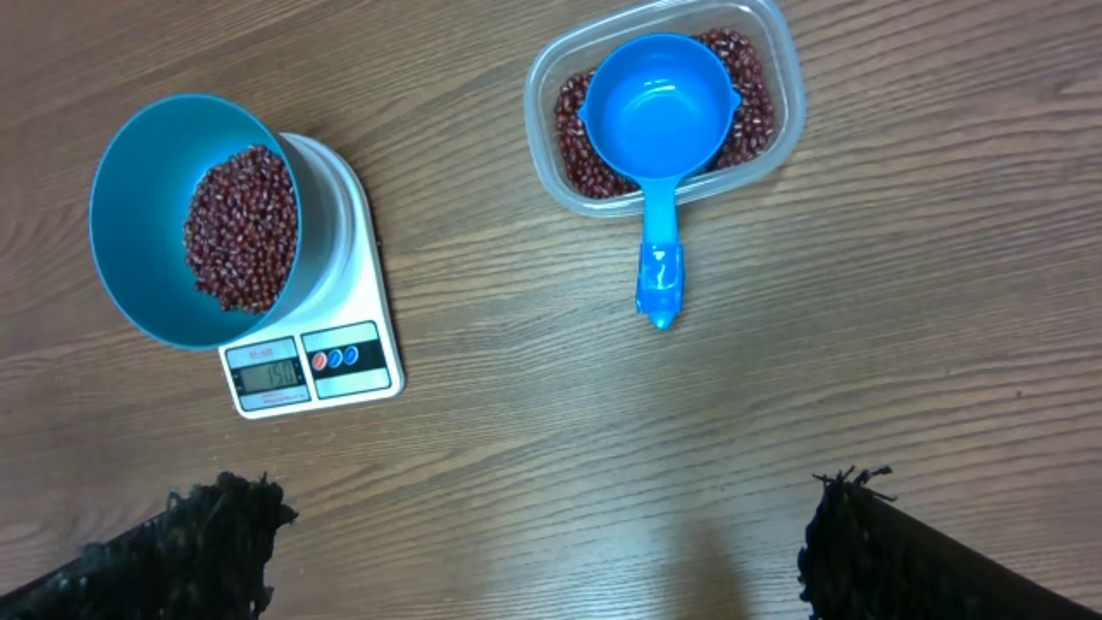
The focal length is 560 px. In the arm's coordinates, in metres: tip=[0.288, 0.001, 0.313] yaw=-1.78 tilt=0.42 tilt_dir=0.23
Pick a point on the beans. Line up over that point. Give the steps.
Beans: pixel (243, 228)
Going straight down, the gripper lands at: (630, 334)
Offset right in the image ≈ -0.278 m
Offset up in the image ≈ 0.075 m
Image right, in the arm's axes = (cos(yaw), sin(yaw)) = (cos(-1.78), sin(-1.78)) = (-0.208, -0.978)
Image up, in the arm's axes = (-sin(yaw), cos(yaw)) = (0.978, -0.208)
Move = offset right × image right + offset up × image up = -0.278 × (-0.208, -0.978) + 0.075 × (0.978, -0.208) = (0.131, 0.256) m
Target = tip + move = (0.288, 0.001) + (0.131, 0.256) = (0.419, 0.257) m
Length of the move = √(0.131² + 0.256²) = 0.288 m
Already lined up (within 0.02 m)? 0.288 ≥ 0.02, so no
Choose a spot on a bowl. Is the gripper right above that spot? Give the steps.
Bowl: pixel (138, 205)
Going straight down, the gripper lands at: (630, 334)
Offset right in the image ≈ -0.354 m
Offset up in the image ≈ 0.092 m
Image right, in the arm's axes = (cos(yaw), sin(yaw)) = (cos(-1.78), sin(-1.78)) = (-0.208, -0.978)
Image up, in the arm's axes = (-sin(yaw), cos(yaw)) = (0.978, -0.208)
Move = offset right × image right + offset up × image up = -0.354 × (-0.208, -0.978) + 0.092 × (0.978, -0.208) = (0.164, 0.327) m
Target = tip + move = (0.288, 0.001) + (0.164, 0.327) = (0.452, 0.328) m
Length of the move = √(0.164² + 0.327²) = 0.366 m
Lined up (within 0.02 m)? 0.366 ≥ 0.02, so no
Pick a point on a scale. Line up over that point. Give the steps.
Scale: pixel (336, 352)
Going straight down, the gripper lands at: (630, 334)
Offset right in the image ≈ -0.228 m
Offset up in the image ≈ -0.020 m
Image right, in the arm's axes = (cos(yaw), sin(yaw)) = (cos(-1.78), sin(-1.78)) = (-0.208, -0.978)
Image up, in the arm's axes = (-sin(yaw), cos(yaw)) = (0.978, -0.208)
Move = offset right × image right + offset up × image up = -0.228 × (-0.208, -0.978) + (-0.020) × (0.978, -0.208) = (0.028, 0.227) m
Target = tip + move = (0.288, 0.001) + (0.028, 0.227) = (0.316, 0.228) m
Length of the move = √(0.028² + 0.227²) = 0.229 m
Already lined up (within 0.02 m)? 0.229 ≥ 0.02, so no
